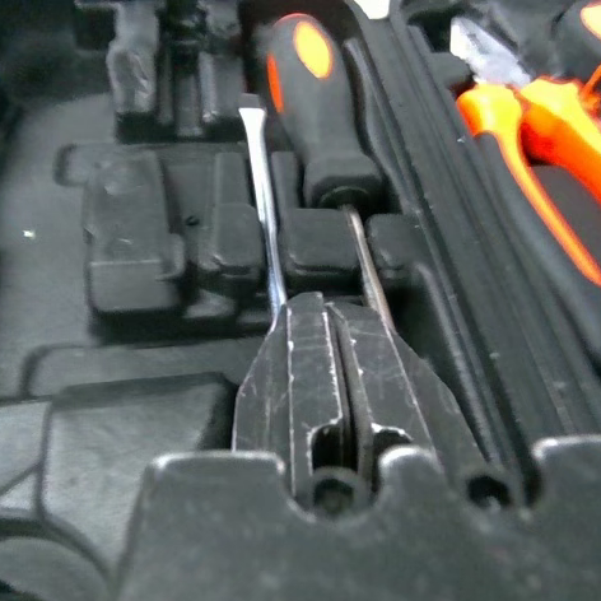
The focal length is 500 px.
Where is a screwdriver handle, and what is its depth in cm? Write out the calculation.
Position in the image: (310, 85)
Opposite edges: (284, 125), (352, 103)
Size in pixels = sqrt((352 - 284)^2 + (125 - 103)^2) = 71 px
Actual size ≈ 2.3 cm
Distance = focal length * actual size / size in pixels = 500 * 2.3 / 71 = 16.2 cm
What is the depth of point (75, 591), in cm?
9.2
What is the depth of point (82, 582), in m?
0.093
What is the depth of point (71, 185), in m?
0.155
